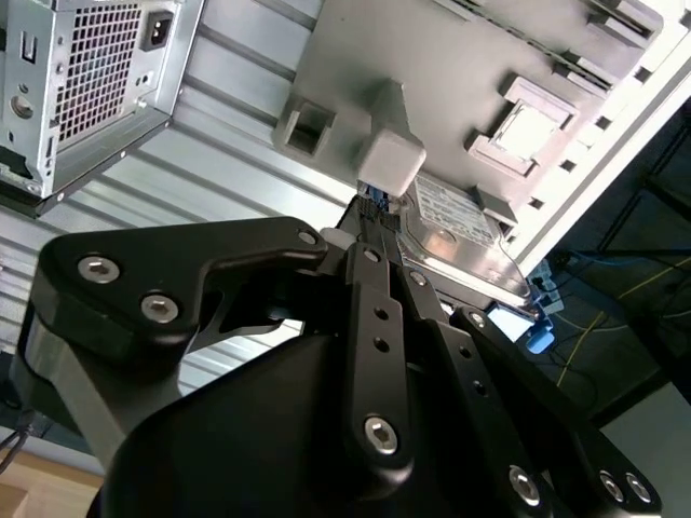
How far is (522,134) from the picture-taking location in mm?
322

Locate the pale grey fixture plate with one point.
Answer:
(452, 76)

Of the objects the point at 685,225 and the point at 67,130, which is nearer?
the point at 67,130

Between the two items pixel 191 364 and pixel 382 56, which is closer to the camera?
pixel 382 56

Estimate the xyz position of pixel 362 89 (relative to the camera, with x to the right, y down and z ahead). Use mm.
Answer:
(14, -128, 325)

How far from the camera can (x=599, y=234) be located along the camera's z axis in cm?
125.4

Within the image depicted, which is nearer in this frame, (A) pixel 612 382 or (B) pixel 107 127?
(B) pixel 107 127

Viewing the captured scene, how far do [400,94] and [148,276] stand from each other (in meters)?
0.251

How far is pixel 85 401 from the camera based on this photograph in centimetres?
6.8

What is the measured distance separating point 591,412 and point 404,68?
1844 mm

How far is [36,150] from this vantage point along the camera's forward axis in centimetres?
18.9

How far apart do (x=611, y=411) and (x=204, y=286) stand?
1.999m

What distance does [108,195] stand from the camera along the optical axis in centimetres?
39.3

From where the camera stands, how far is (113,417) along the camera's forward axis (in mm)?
63

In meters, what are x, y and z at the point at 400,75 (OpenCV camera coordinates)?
(0.042, -0.136, 0.317)

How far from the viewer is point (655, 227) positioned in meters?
1.230

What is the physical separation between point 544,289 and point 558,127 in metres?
1.159

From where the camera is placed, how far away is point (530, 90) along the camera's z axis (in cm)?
30.6
